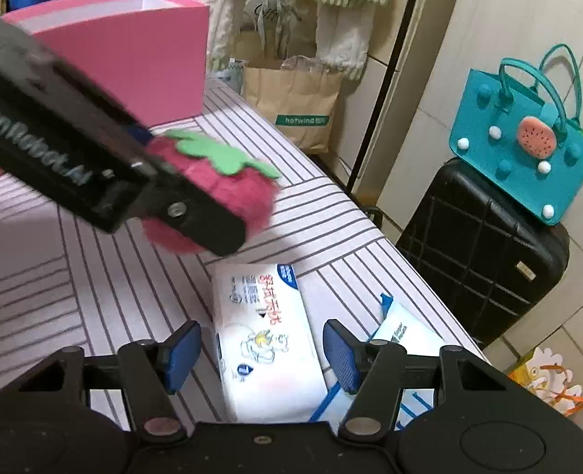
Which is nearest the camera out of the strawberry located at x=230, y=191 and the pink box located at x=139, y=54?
The strawberry sits closer.
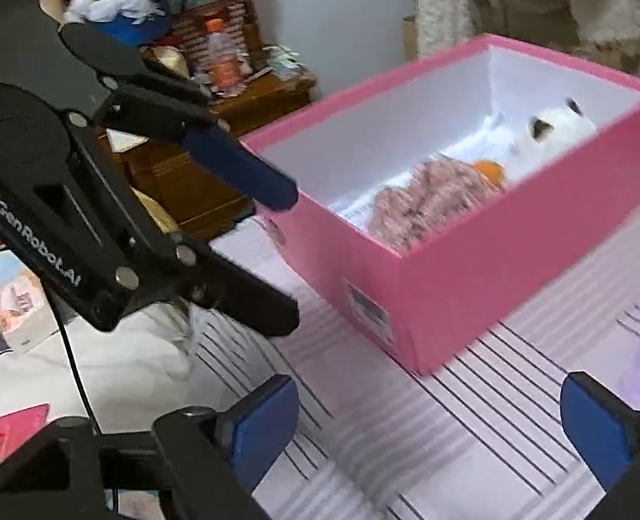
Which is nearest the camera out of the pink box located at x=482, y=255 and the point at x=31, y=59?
The point at x=31, y=59 sits closer.
